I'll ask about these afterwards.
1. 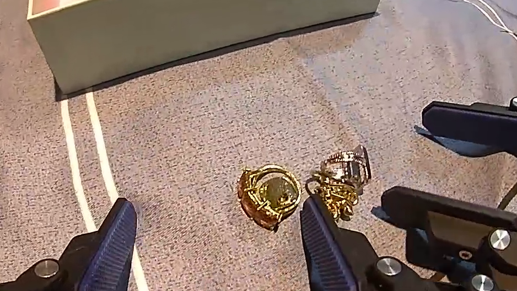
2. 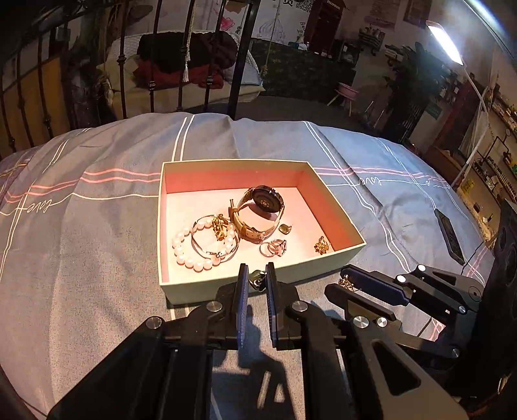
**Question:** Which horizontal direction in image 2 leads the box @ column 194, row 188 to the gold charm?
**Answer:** Right.

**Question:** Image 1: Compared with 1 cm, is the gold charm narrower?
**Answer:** No.

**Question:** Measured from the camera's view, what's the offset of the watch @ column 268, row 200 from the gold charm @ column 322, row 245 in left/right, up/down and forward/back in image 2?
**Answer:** 6.7 cm left, then 5.5 cm up, then 0.2 cm back.

